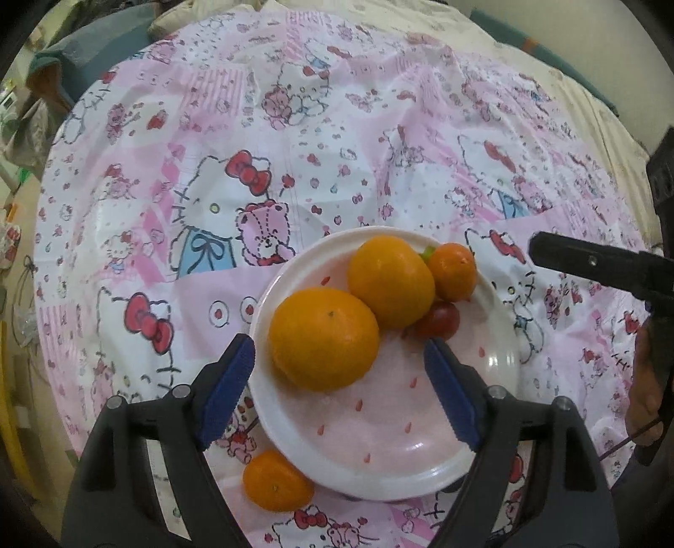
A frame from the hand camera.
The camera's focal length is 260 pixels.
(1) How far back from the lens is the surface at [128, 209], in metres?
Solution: That's 0.17 m.
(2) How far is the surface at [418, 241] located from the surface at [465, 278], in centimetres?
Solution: They're about 5 cm apart.
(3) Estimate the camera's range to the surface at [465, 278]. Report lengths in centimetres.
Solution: That's 17 cm.
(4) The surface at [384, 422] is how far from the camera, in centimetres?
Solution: Maybe 16 cm.
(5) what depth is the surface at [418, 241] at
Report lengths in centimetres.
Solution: Looks like 21 cm.
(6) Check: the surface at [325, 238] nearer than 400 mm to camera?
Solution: yes
